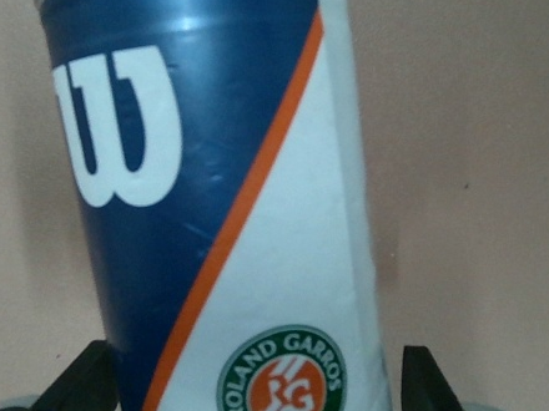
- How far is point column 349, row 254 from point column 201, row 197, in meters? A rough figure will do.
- 0.04 m
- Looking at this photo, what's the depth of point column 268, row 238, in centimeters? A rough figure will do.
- 10 cm
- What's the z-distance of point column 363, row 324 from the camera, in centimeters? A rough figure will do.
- 12 cm
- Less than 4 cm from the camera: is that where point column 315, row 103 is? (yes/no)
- no
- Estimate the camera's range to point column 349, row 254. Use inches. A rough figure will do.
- 4 in
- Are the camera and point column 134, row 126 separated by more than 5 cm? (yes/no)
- yes
